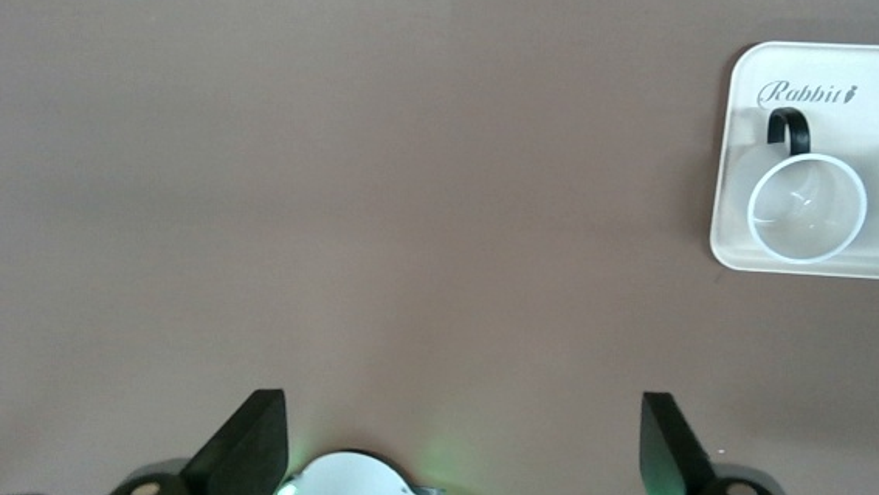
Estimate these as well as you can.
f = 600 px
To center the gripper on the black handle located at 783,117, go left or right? right
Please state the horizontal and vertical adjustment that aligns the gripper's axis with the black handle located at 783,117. 25.1 centimeters right and 10.0 centimeters up
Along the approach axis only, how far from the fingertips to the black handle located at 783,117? 35.7 centimeters
